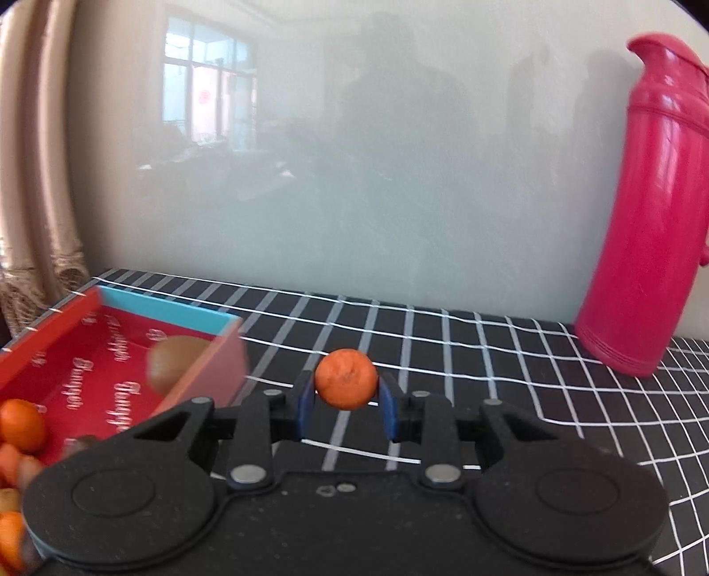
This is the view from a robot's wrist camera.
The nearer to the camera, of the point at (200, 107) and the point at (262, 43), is the point at (262, 43).
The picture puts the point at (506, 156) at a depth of 314 mm.
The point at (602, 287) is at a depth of 286 mm.
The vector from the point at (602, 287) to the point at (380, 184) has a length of 283 mm.
